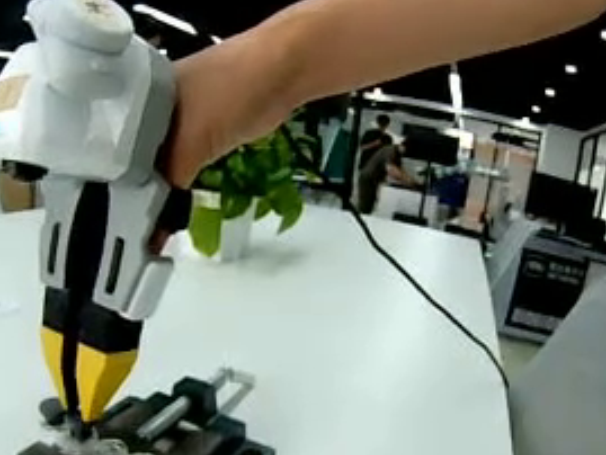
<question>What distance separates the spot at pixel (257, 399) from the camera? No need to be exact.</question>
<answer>0.41 metres</answer>
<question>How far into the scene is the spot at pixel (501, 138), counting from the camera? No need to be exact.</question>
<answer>6.42 metres</answer>
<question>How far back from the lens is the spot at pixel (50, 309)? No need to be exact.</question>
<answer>0.23 metres</answer>
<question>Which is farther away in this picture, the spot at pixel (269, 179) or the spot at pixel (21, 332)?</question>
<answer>The spot at pixel (269, 179)</answer>
